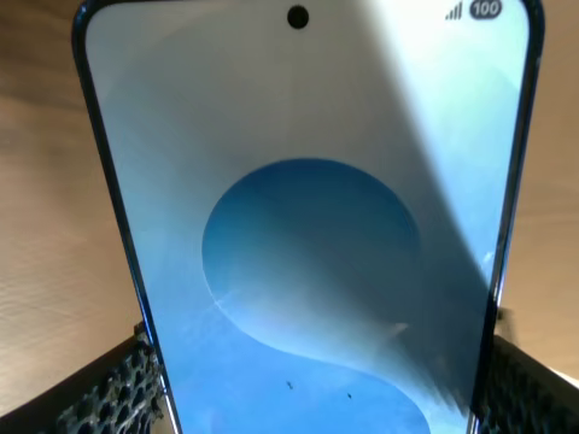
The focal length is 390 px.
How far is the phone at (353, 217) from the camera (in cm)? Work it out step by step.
True span ≈ 7.5 cm
Opposite edges: (116, 217), (512, 217)
Apparent span = 512 − 116 = 396 px
Distance = focal length × true span ÷ apparent span = 390 × 7.5 ÷ 396 = 7.4 cm
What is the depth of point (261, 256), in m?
0.08
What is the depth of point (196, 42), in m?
0.06
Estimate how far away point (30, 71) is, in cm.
14.9
